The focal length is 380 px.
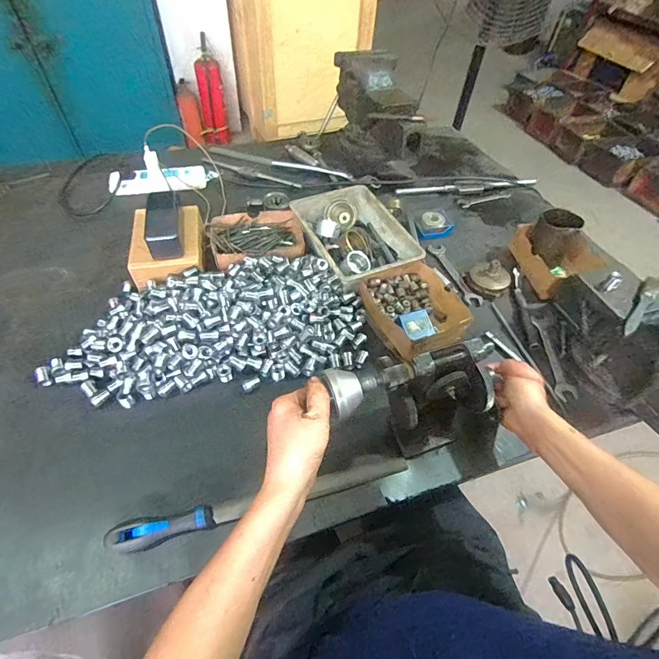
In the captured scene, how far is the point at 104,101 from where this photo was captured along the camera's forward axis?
1.848m

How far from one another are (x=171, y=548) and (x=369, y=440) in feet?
0.878

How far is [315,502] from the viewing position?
0.482 meters

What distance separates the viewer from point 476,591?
0.501 metres

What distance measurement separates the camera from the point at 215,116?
2.205m

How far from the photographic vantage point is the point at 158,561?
428mm

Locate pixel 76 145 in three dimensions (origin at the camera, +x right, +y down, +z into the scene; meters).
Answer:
(-1.261, -0.915, 1.896)

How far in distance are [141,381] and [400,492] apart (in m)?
0.382

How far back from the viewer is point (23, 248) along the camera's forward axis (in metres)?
0.753

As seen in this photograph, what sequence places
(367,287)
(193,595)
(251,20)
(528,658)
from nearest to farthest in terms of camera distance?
(528,658) → (193,595) → (367,287) → (251,20)

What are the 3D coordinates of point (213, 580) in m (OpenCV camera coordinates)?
(-0.091, 0.197, 0.299)

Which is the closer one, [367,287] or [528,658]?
[528,658]

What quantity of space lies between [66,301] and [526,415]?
0.764 meters

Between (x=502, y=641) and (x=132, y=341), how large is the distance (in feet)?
1.815

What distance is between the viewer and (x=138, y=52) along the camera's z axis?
1840 mm

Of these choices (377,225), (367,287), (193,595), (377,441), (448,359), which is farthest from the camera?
(377,225)

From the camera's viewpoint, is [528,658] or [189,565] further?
[189,565]

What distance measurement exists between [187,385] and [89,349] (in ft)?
0.525

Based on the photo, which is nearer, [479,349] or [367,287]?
[479,349]

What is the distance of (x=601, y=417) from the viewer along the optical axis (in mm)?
591

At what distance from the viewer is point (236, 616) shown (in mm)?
296

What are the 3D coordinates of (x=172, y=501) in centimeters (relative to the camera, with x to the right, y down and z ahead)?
(-18.9, 20.8, 46.1)

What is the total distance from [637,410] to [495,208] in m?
0.552
